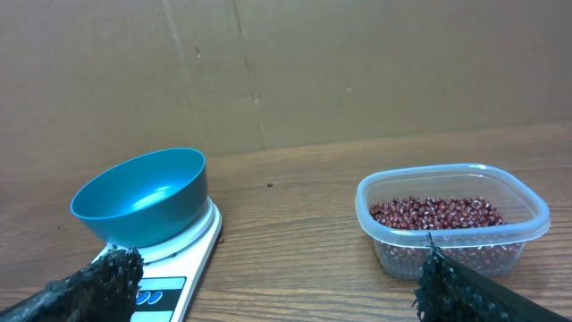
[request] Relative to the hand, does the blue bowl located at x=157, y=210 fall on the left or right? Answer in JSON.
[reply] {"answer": "left"}
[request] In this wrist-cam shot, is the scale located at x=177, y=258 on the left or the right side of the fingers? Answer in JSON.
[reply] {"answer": "left"}
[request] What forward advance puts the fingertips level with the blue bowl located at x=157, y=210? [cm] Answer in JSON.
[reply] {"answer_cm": 19.1}
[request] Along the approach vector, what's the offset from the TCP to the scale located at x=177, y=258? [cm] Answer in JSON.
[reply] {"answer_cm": 19.0}
